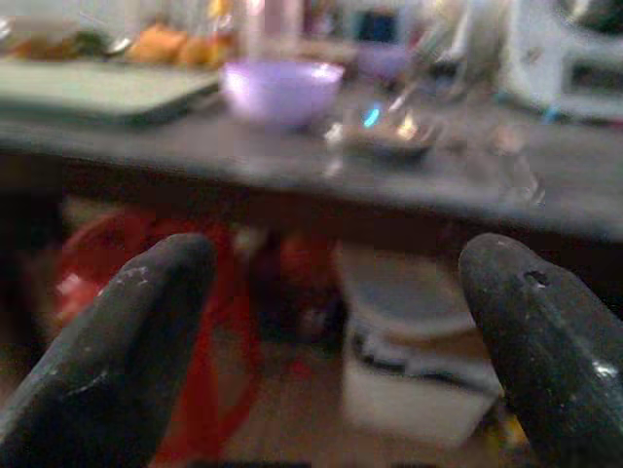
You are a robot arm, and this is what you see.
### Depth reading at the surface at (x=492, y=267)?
approx. 8.8 cm

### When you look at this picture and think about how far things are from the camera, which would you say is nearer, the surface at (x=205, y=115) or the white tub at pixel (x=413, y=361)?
the surface at (x=205, y=115)

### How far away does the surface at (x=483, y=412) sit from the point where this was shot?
approx. 84.3 cm

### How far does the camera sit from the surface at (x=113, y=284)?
approx. 7.0 cm

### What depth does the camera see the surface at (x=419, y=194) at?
approx. 34.9 cm

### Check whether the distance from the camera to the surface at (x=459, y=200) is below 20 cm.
no

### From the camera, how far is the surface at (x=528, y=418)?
approx. 7.4 cm

